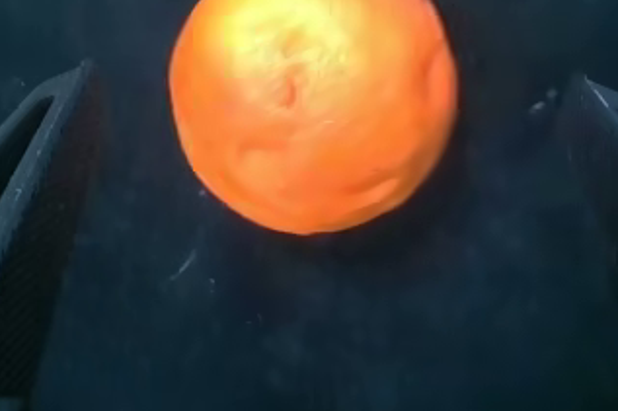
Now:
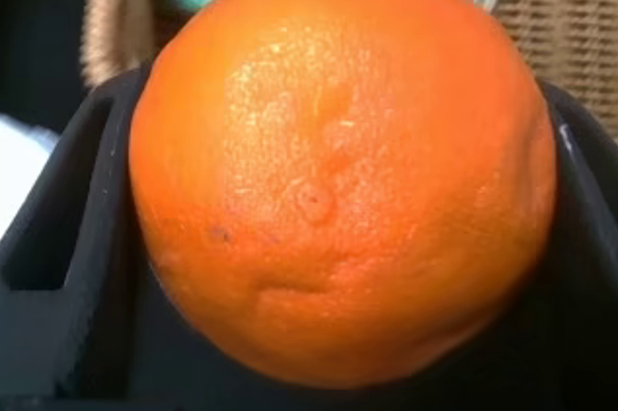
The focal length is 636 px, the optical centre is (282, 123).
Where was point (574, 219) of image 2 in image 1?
on the gripper
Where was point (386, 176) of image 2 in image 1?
moved
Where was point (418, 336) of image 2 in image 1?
on the gripper
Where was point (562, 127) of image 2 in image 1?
on the gripper
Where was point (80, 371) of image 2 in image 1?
on the gripper
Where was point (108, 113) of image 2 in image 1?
on the gripper
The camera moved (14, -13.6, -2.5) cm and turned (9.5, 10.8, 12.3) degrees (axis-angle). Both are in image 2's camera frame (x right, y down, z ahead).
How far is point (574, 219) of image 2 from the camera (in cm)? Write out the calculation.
Match in image 1: it moves with the camera, so can't triangulate
Depth by eye ≈ 9.5 cm
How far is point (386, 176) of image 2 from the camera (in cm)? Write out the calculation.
Match in image 1: it moved, so can't triangulate
Depth by eye ≈ 8.1 cm
